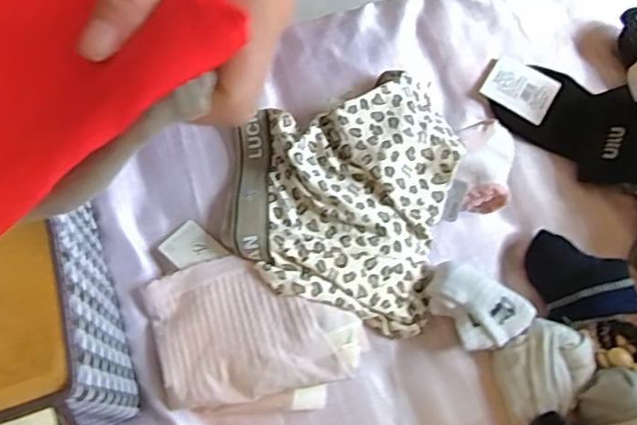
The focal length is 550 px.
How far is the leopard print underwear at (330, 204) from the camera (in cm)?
45.4
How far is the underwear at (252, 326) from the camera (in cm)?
42.5
